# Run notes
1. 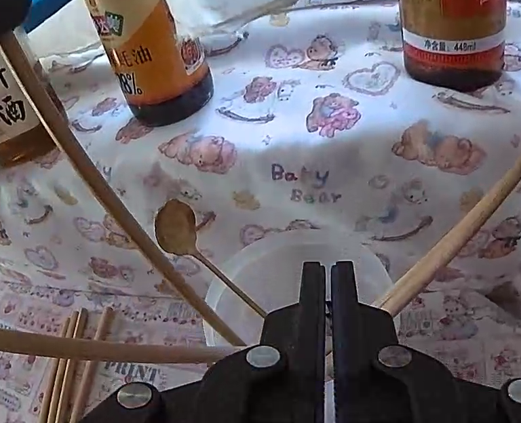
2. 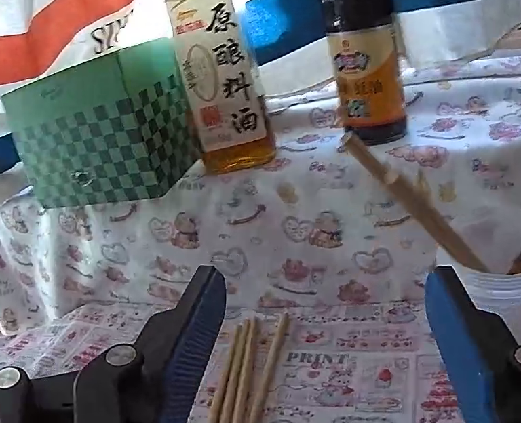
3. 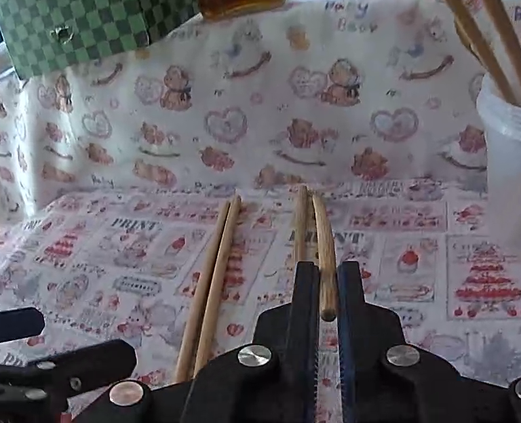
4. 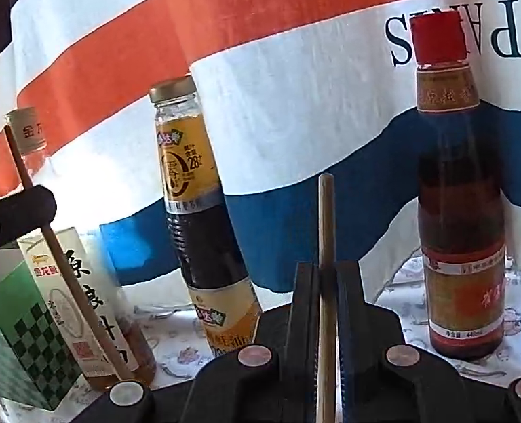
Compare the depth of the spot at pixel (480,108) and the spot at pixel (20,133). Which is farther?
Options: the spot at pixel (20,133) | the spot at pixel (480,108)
the spot at pixel (20,133)
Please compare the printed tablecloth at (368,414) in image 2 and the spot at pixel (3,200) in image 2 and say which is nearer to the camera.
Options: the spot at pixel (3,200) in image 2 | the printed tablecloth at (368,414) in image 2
the printed tablecloth at (368,414) in image 2
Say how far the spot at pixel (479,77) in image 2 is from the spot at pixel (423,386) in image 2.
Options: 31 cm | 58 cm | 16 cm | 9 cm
31 cm
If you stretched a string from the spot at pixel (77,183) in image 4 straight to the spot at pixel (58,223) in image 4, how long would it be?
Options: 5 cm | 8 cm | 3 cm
5 cm
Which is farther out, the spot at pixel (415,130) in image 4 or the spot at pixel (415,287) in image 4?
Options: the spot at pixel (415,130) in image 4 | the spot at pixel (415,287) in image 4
the spot at pixel (415,287) in image 4
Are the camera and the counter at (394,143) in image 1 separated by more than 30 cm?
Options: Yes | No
No
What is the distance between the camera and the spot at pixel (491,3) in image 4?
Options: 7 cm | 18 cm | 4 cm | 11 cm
18 cm
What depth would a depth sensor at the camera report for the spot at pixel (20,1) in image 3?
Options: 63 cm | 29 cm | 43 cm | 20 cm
29 cm
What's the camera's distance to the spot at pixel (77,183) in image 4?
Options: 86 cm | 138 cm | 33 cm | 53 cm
33 cm
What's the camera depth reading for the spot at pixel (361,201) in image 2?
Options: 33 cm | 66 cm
33 cm
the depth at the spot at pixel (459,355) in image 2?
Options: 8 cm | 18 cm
8 cm
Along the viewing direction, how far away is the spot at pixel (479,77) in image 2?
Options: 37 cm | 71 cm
37 cm
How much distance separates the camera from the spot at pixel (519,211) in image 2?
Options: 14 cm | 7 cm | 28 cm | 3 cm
28 cm
